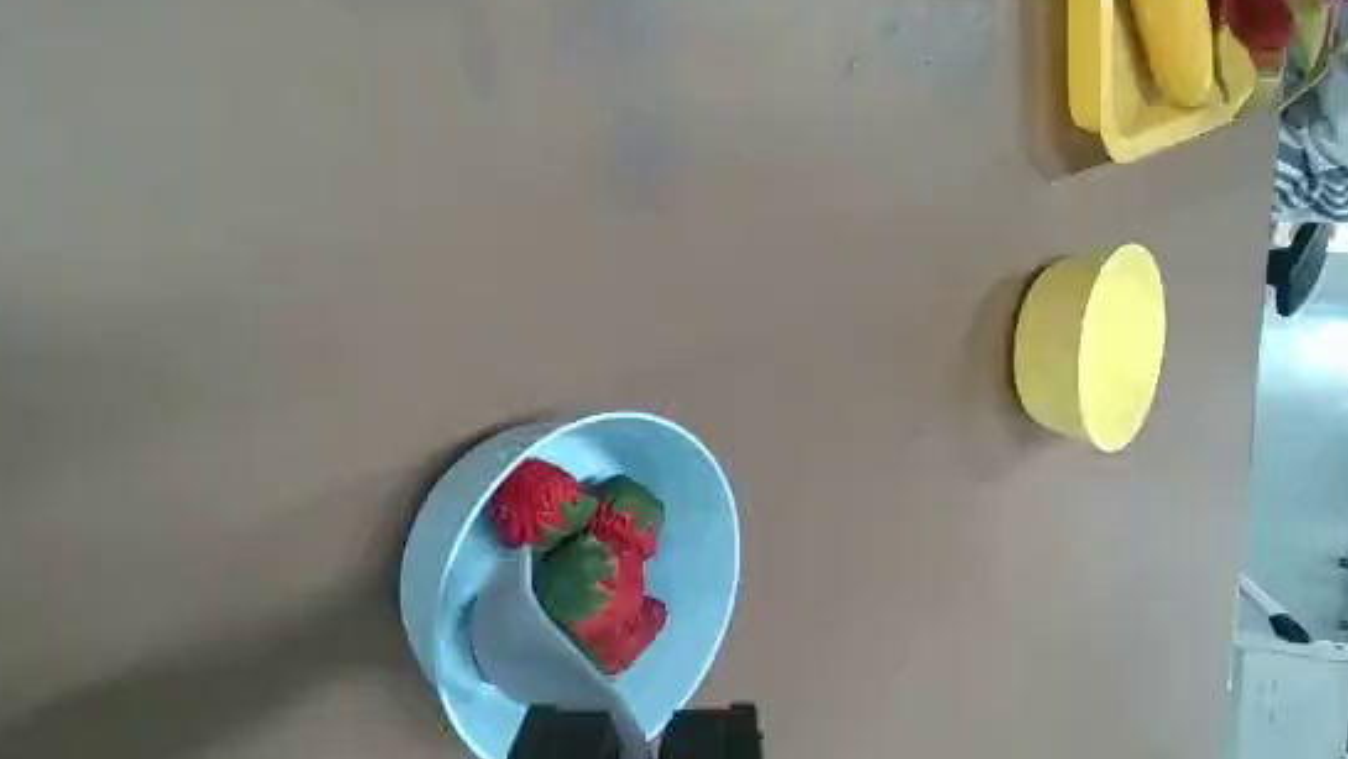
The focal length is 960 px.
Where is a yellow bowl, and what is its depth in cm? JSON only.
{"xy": [1116, 374], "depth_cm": 58.8}
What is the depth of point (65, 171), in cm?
22.4
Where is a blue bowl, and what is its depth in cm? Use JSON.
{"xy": [681, 478], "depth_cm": 33.6}
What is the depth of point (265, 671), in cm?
27.8
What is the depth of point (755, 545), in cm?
42.1
